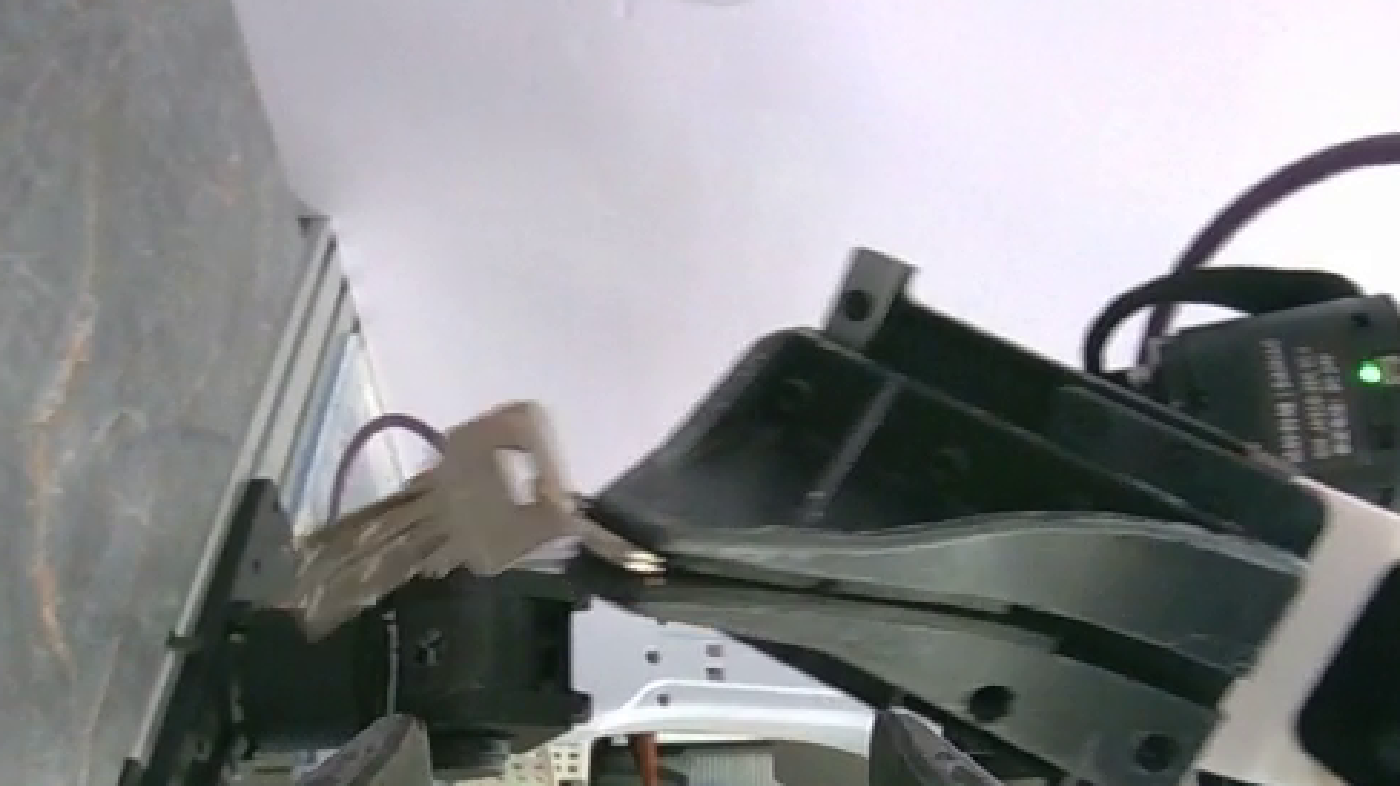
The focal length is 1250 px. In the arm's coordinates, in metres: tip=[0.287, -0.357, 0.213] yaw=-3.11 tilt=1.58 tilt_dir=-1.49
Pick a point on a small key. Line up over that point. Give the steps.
Small key: pixel (443, 517)
Going straight down, the gripper lands: left of the image
Offset right in the image: about -0.009 m (measured parallel to the ground, though from here the point appears right of the landing spot)
Offset up in the image: about 0.029 m
Image right, in the arm's axes = (cos(yaw), sin(yaw)) = (cos(-3.11), sin(-3.11)) = (-1.000, -0.032)
Image up, in the arm's axes = (-sin(yaw), cos(yaw)) = (0.032, -1.000)
Move = offset right * image right + offset up * image up = -0.009 * (-1.000, -0.032) + 0.029 * (0.032, -1.000) = (0.010, -0.029) m
Target = tip + move = (0.287, -0.357) + (0.010, -0.029) = (0.297, -0.386) m
Length of the move = sqrt(0.010^2 + (-0.029)^2) = 0.031 m
Lined up before moving (within 0.02 m)? 0.031 >= 0.02, so no
